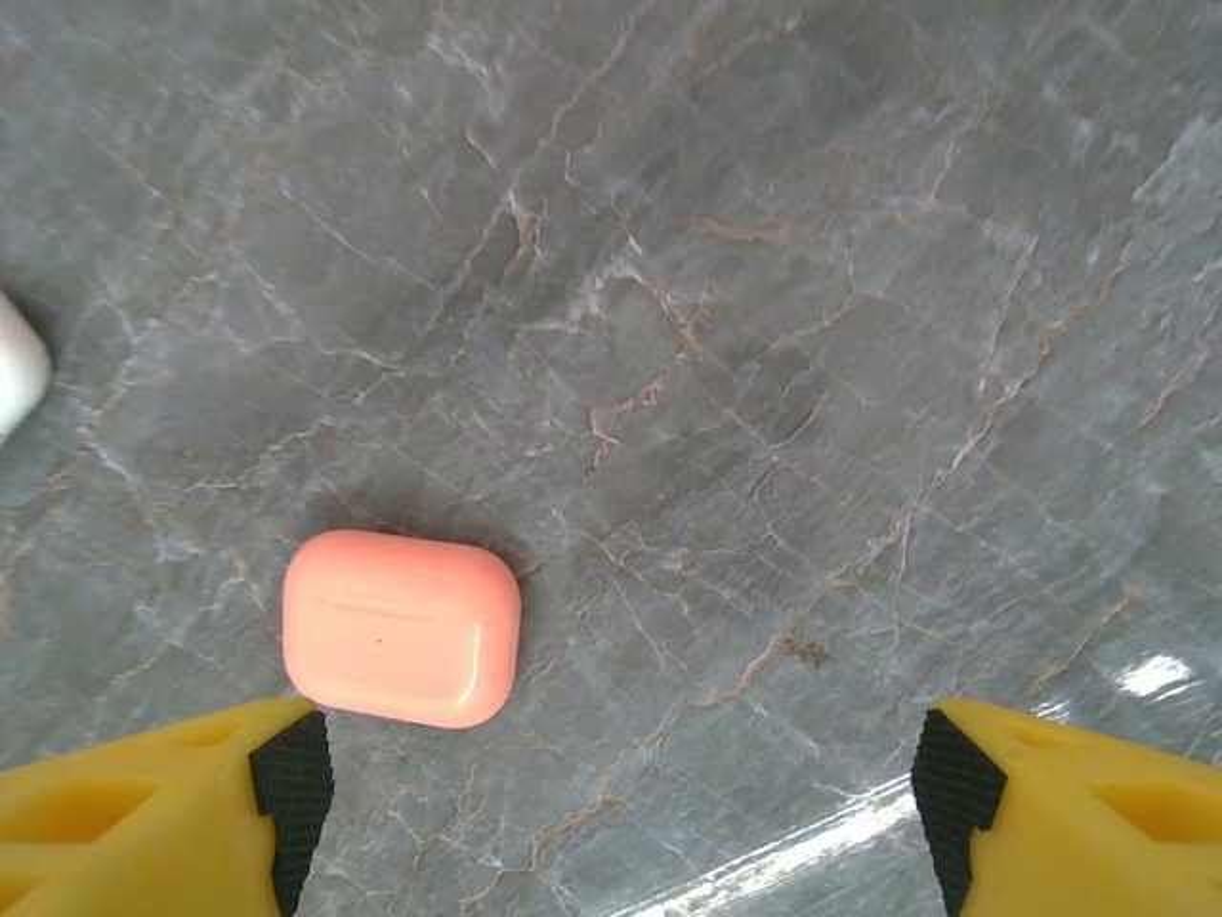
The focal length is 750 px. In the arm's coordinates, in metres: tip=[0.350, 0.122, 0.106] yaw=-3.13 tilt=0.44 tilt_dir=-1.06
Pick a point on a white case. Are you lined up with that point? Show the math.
White case: at (16, 365)
Going straight down, the gripper lands at: (702, 572)
Gap right in the picture ≈ -0.179 m
Gap up in the picture ≈ 0.051 m
Picture right, in the arm's axes = (cos(yaw), sin(yaw)) = (cos(-3.13), sin(-3.13)) = (-1.000, -0.012)
Picture up, in the arm's axes = (-sin(yaw), cos(yaw)) = (0.012, -1.000)
Move = gap right × picture right + gap up × picture up = -0.179 × (-1.000, -0.012) + 0.051 × (0.012, -1.000) = (0.180, -0.049) m
Target = tip + move = (0.350, 0.122) + (0.180, -0.049) = (0.530, 0.073) m
Distance to move = √(0.180² + (-0.049)²) = 0.187 m
Lined up (within 0.02 m)? 0.187 ≥ 0.02, so no
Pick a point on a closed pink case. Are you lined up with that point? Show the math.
Closed pink case: at (403, 627)
Going straight down, the gripper lands at: (702, 572)
Gap right in the picture ≈ -0.067 m
Gap up in the picture ≈ -0.011 m
Picture right, in the arm's axes = (cos(yaw), sin(yaw)) = (cos(-3.13), sin(-3.13)) = (-1.000, -0.012)
Picture up, in the arm's axes = (-sin(yaw), cos(yaw)) = (0.012, -1.000)
Move = gap right × picture right + gap up × picture up = -0.067 × (-1.000, -0.012) + (-0.011) × (0.012, -1.000) = (0.067, 0.012) m
Target = tip + move = (0.350, 0.122) + (0.067, 0.012) = (0.417, 0.134) m
Distance to move = √(0.067² + 0.012²) = 0.068 m
Lined up (within 0.02 m)? 0.068 ≥ 0.02, so no
